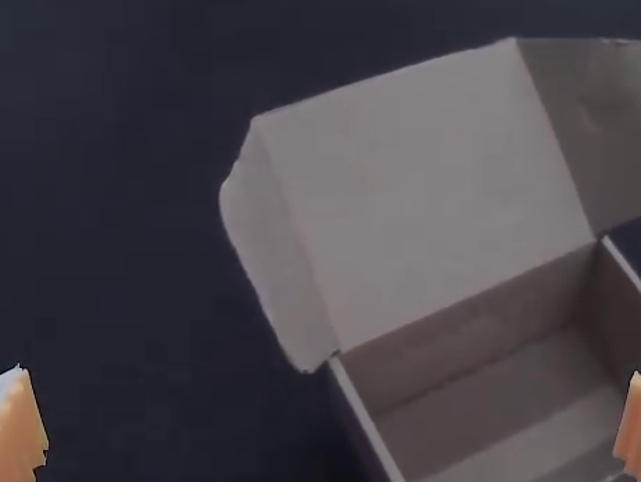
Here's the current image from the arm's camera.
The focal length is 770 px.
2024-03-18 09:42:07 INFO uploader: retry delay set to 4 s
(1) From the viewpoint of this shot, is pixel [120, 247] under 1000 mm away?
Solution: Yep
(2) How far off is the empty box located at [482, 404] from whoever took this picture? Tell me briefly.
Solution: Roughly 451 mm from the viewpoint.
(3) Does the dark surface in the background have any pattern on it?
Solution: No, it looks plain and dark, with no clear pattern.
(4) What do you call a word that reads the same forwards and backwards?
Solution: A palindrome
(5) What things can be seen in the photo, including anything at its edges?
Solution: An open cardboard box, a dark surface, two orange gripper tips
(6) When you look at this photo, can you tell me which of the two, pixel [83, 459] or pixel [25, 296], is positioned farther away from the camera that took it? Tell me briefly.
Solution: Pixel [25, 296] is further away.
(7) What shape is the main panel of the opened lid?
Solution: Roughly rectangular
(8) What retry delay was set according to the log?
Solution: 4 s
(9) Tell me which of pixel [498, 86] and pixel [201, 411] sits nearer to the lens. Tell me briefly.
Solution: I'd say pixel [498, 86].
